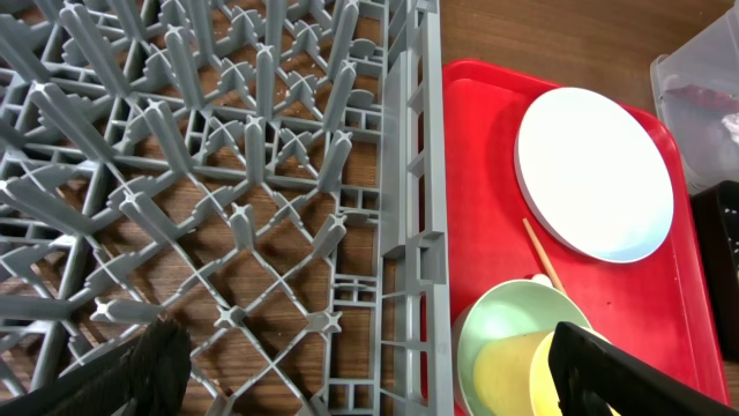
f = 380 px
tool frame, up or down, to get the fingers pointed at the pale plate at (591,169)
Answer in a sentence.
In the gripper frame, pointing straight at the pale plate at (591,169) requires the gripper to move down.
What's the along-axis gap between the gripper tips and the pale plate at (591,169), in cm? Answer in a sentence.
In the gripper's forward direction, the gap from the tips to the pale plate at (591,169) measures 29.5 centimetres.
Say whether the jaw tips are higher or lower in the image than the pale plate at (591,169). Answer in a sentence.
In the image, the jaw tips appear lower than the pale plate at (591,169).
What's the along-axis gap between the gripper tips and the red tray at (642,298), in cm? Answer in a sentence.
In the gripper's forward direction, the gap from the tips to the red tray at (642,298) measures 21.4 centimetres.
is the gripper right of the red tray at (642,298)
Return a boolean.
False
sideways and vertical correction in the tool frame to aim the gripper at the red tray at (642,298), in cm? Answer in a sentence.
To center the red tray at (642,298) on the tool axis, the gripper moves 26.4 centimetres right and 16.3 centimetres down.
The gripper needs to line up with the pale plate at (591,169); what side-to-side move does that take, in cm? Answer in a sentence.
The left/right displacement of the pale plate at (591,169) relative to the tool tip is 23.0 centimetres right.
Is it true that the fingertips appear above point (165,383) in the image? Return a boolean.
True.
